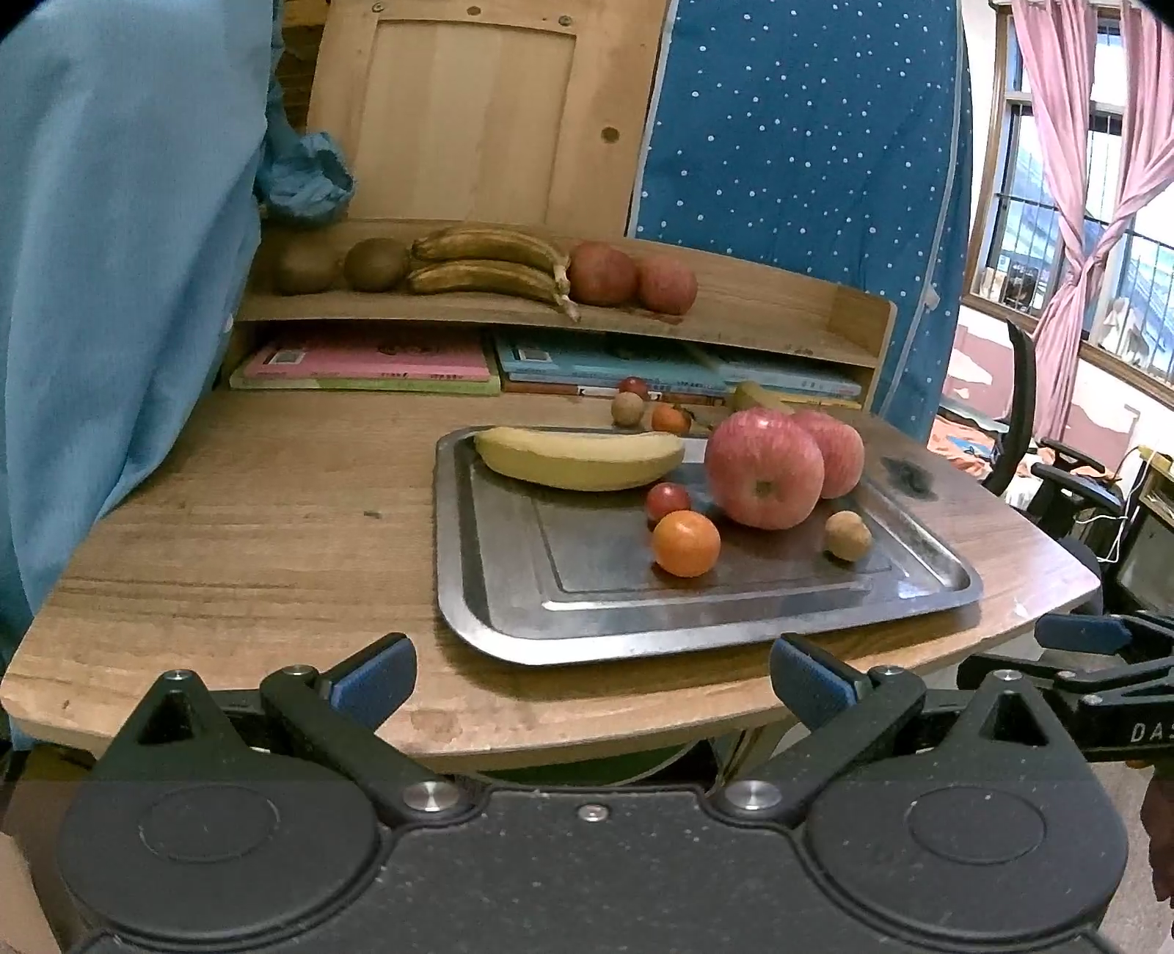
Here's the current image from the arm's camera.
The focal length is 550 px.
Nudge the yellow banana at 580,458 a little leftward in the picture: are the small brown fruit at 847,534 and the yellow banana at 580,458 then closer together or further apart?
further apart
A person stands across from the camera looking straight at it. To that person, is the small brown fruit at 847,534 on the left or right side of the cherry tomato at 667,500?
left
